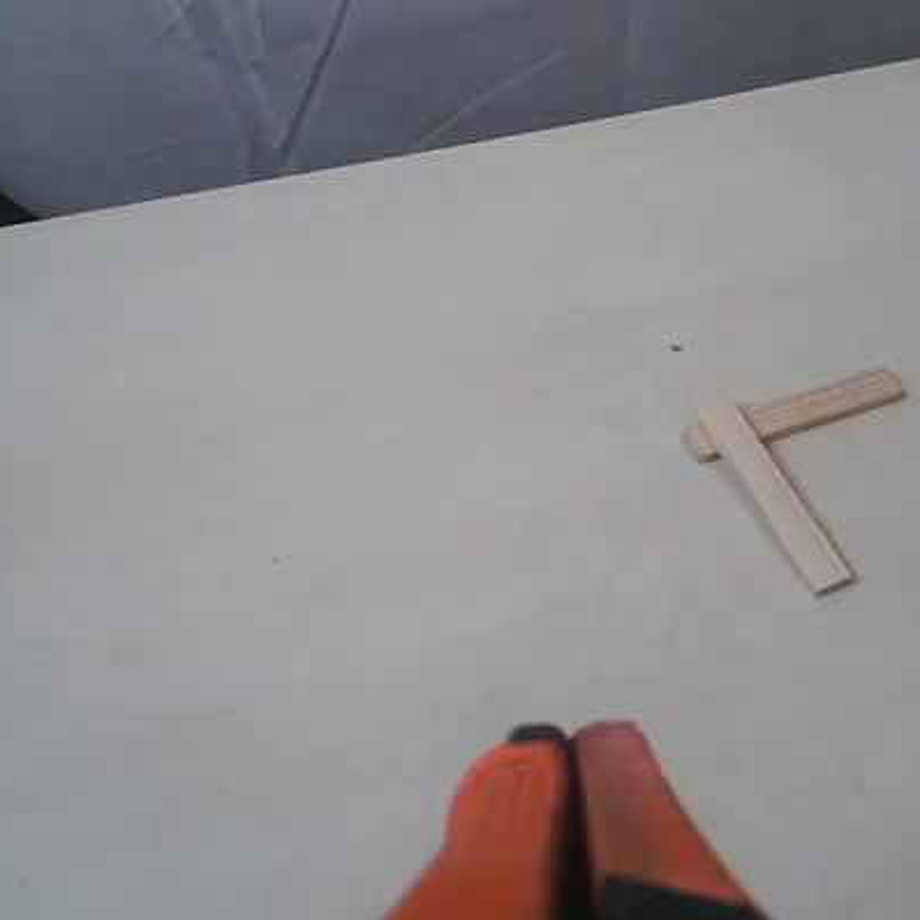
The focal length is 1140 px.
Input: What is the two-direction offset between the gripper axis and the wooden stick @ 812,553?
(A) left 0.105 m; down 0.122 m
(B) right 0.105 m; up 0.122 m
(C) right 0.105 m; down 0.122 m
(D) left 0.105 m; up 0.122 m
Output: C
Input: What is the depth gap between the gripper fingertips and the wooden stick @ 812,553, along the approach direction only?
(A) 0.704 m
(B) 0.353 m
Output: B
